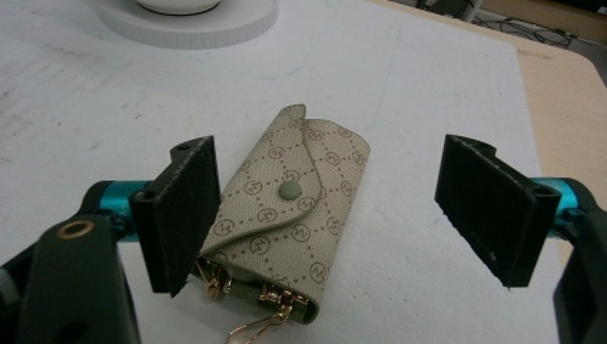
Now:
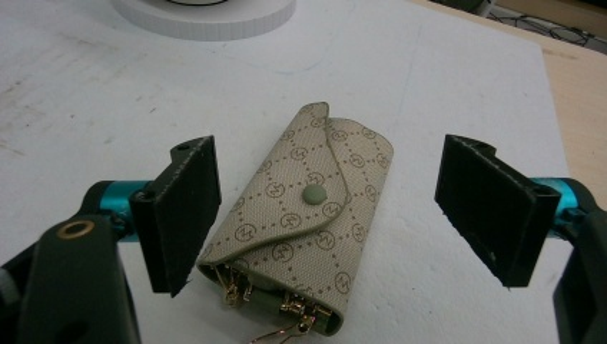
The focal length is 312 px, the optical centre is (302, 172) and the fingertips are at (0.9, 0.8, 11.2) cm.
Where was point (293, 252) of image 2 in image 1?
[270, 245]
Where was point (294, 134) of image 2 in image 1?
[272, 134]
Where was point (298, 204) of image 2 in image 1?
[274, 199]
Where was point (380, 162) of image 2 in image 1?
[355, 159]
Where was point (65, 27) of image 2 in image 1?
[51, 40]
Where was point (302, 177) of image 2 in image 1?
[279, 174]
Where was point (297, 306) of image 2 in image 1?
[274, 295]
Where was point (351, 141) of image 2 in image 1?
[327, 140]
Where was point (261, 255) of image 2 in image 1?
[239, 249]
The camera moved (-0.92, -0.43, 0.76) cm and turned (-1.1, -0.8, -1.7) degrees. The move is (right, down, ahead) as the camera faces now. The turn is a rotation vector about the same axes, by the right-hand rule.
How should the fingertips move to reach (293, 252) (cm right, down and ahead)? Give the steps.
In image 1: (270, 245)
Lens distortion: small
With the camera's turn undone = (270, 245) rotated by (1.1, 0.8, 1.7) degrees = (272, 238)
Parallax in x = 272 - 293 = -21 px
Pixels from centre = 272 - 302 = -30 px
Depth = (focal length * move right - pixels from centre * move ahead) / parallax = (312 * (-0.92) - (-30) * 0.76) / (-21) = (-287.04 - (-22.8)) / (-21) = -264.24 / (-21) = 12.6 cm
Right of the camera = (x - centre x) * depth / focal length = (293 - 302) * 12.6 / 312 = -0.4 cm
Down from the camera = (y - centre y) * depth / focal length = (252 - 172) * 12.6 / 312 = 3.2 cm
From the fingertips = (right, down, depth) - fingertips = (-0.4, 3.2, 12.6) - (0.9, 0.8, 11.2) = (-1.3, 2.4, 1.4) cm
Would the fingertips close on that exact spot? no
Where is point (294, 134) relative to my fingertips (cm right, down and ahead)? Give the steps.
In image 1: (272, 134)
Lens distortion: small
With the camera's turn undone = (272, 134) rotated by (1.1, 0.8, 1.7) degrees = (278, 127)
Parallax in x = 278 - 294 = -16 px
Pixels from centre = 278 - 302 = -24 px
Depth = (focal length * move right - pixels from centre * move ahead) / parallax = (312 * (-0.92) - (-24) * 0.76) / (-16) = (-287.04 - (-18.24)) / (-16) = -268.8 / (-16) = 16.8 cm
Right of the camera = (x - centre x) * depth / focal length = (294 - 302) * 16.8 / 312 = -0.4 cm
Down from the camera = (y - centre y) * depth / focal length = (134 - 172) * 16.8 / 312 = -2.0 cm
From the fingertips = (right, down, depth) - fingertips = (-0.4, -2.0, 16.8) - (0.9, 0.8, 11.2) = (-1.3, -2.8, 5.6) cm
Would the fingertips close on that exact spot? no
